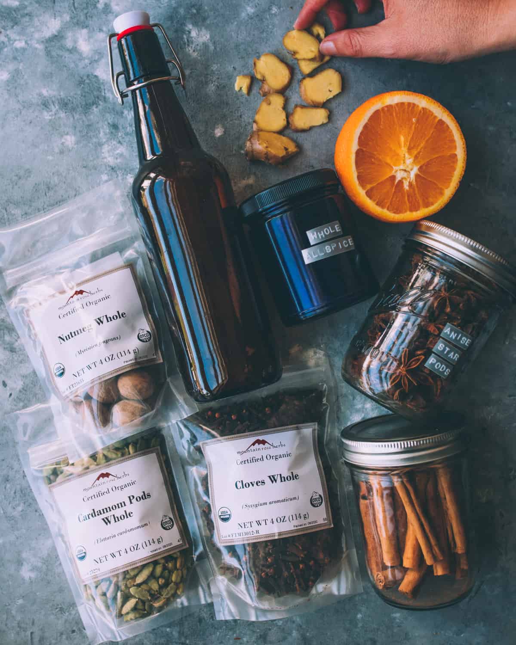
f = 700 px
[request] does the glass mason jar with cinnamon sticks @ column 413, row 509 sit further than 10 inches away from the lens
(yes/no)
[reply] yes
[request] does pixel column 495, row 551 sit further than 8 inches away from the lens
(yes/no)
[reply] yes
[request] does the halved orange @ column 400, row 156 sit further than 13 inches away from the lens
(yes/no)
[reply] yes
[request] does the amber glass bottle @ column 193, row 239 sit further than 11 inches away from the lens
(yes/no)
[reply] yes
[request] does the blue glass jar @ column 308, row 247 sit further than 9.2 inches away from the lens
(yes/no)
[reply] yes
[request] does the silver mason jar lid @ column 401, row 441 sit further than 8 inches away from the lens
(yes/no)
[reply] yes
